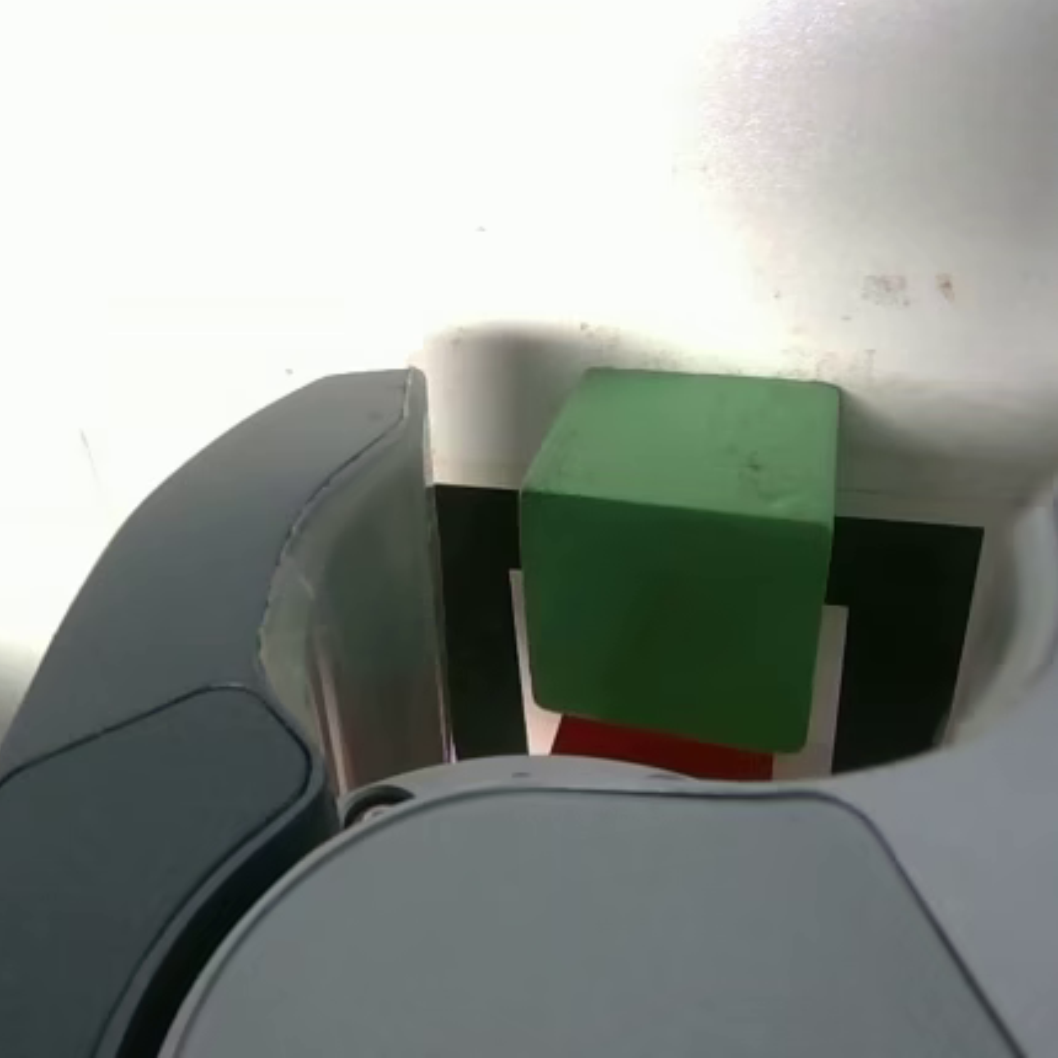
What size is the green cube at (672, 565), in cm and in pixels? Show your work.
True span ~ 5.4 cm
Edge pixels: (660, 730), (687, 377)
Span in pixels = sqrt((687 - 660)**2 + (730 - 377)**2) = 354 px
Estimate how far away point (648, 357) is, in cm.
15.6
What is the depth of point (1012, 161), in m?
0.124
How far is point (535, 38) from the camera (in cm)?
13.8
